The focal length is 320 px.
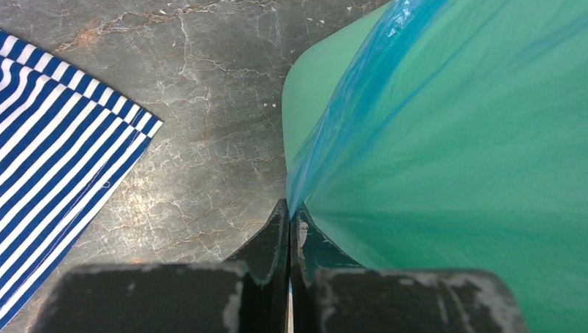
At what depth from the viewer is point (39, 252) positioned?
0.738ft

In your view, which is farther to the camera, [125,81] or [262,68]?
[262,68]

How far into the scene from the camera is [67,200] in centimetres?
22.4

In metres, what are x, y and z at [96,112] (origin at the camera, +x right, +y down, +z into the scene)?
(-0.135, -0.037, 0.215)

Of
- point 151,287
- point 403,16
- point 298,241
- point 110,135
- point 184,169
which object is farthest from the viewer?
point 184,169

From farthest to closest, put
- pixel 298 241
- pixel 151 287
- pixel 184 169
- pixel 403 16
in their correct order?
pixel 184 169 > pixel 403 16 > pixel 298 241 > pixel 151 287

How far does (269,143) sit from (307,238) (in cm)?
17.2

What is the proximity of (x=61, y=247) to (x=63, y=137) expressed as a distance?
0.081 meters

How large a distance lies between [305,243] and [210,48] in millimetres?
191

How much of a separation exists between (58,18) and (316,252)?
23.1cm

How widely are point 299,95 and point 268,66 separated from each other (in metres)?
0.033

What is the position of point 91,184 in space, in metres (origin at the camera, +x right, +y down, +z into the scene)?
(-0.145, 0.013, 0.226)

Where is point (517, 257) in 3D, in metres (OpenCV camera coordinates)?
(0.138, 0.056, 0.193)

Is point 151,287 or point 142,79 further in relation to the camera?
point 142,79

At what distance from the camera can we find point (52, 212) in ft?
0.728

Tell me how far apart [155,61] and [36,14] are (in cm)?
7.2

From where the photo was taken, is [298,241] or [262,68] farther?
[262,68]

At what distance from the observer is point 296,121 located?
261 mm

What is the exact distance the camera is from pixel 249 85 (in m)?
0.247

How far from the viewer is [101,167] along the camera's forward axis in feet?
0.740

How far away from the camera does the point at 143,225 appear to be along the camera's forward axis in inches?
9.67

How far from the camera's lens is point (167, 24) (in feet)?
0.729

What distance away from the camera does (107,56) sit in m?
0.216
